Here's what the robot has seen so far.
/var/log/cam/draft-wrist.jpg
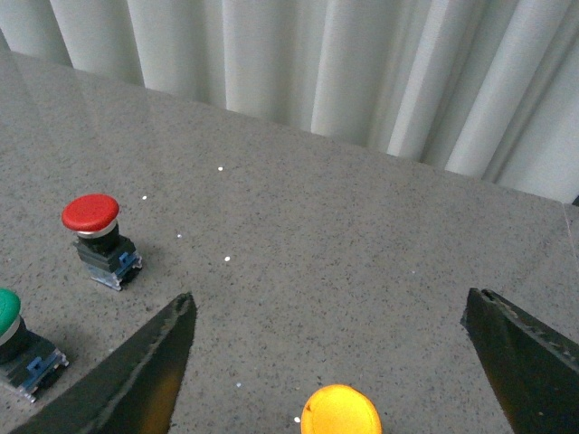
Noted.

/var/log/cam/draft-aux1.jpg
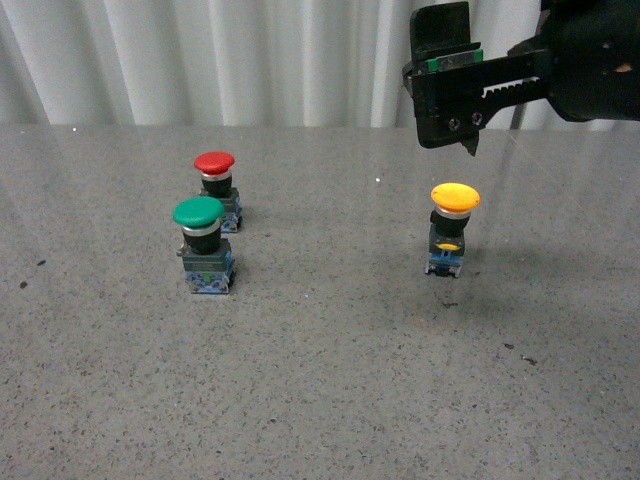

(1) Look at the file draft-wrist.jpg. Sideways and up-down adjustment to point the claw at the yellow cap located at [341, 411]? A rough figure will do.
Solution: Slide 2 cm to the right and 10 cm down.
